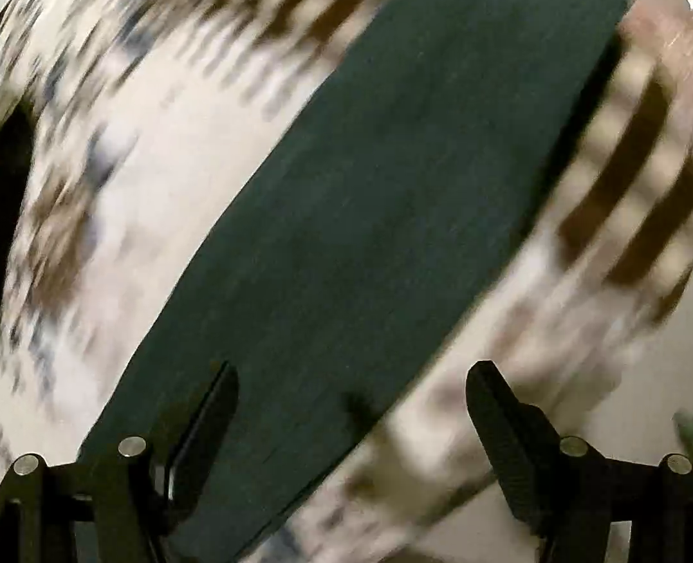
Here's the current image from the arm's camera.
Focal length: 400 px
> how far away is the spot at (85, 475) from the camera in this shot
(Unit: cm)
It's roughly 6.5cm from the lens.
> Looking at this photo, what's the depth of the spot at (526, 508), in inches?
Maybe 2.5in.
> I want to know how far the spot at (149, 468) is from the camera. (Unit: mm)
About 68mm from the camera.
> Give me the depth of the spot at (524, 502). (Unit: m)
0.066m.
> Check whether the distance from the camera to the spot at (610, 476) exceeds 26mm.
Yes.
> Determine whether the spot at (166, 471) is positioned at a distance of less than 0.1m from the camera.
Yes.
